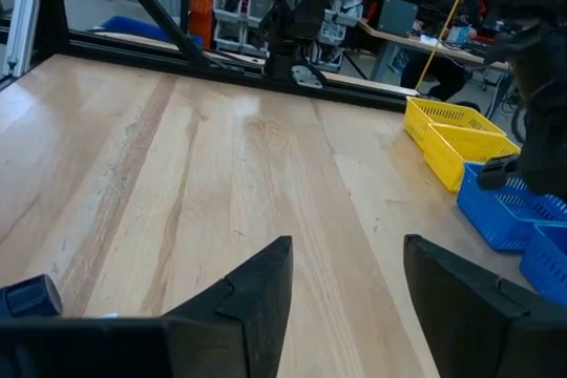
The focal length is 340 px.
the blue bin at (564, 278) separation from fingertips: 0.315 meters
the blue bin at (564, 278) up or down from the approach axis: down
